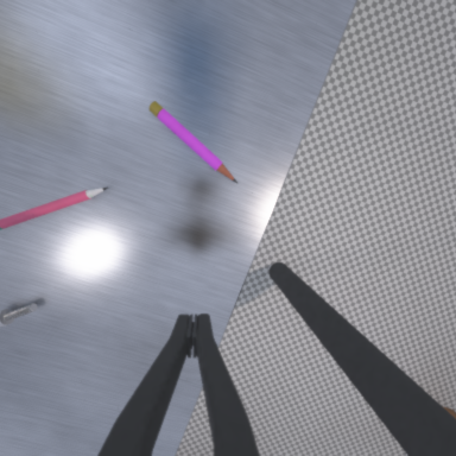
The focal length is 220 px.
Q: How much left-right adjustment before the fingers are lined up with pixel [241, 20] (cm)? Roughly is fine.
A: It comes to 4 centimetres right.
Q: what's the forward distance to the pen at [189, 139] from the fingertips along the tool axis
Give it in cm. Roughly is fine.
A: Looks like 8 centimetres.
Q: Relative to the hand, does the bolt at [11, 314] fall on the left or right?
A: Left, no doubt.
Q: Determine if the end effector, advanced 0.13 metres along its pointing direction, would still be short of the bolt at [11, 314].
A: no
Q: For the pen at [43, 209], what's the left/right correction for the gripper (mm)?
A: Roughly 137 millimetres left.
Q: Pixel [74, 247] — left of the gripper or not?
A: yes
